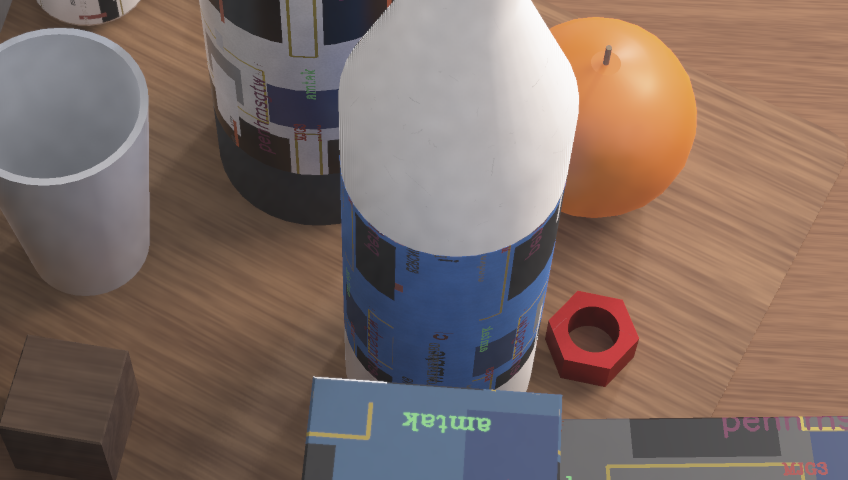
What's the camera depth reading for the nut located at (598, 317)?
71.2 centimeters
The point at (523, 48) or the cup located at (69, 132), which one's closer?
the point at (523, 48)
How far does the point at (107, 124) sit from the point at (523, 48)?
24.6 centimeters
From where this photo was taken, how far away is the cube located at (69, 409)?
65.1 centimeters
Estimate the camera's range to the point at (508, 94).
51.3 centimeters
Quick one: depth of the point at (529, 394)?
48.6 centimeters
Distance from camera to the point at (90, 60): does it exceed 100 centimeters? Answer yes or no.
no
